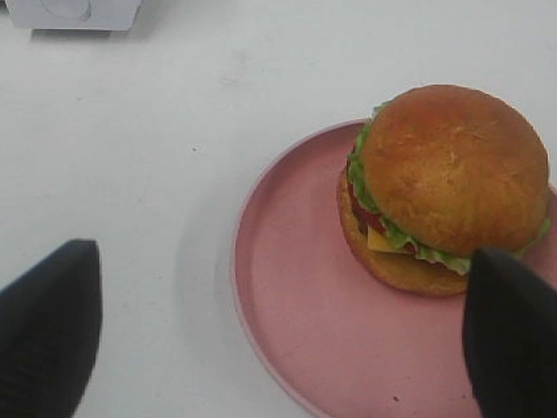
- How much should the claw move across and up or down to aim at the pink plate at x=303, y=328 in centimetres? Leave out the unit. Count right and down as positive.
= +1.1, +15.6
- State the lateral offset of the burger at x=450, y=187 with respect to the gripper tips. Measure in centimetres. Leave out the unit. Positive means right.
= +7.9
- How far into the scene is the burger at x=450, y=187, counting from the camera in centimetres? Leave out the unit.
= 31.2
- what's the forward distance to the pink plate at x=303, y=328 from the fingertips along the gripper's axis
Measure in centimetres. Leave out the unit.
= 18.6
